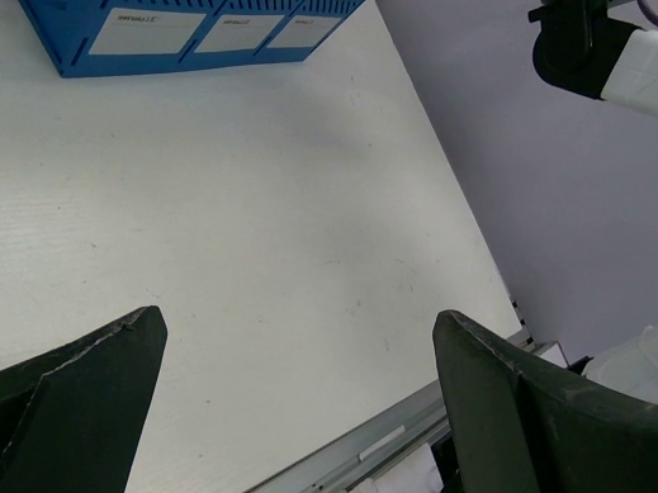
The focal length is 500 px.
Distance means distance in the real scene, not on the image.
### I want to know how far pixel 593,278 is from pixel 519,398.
It comes to 747 mm.

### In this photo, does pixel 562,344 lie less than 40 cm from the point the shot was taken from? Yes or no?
No

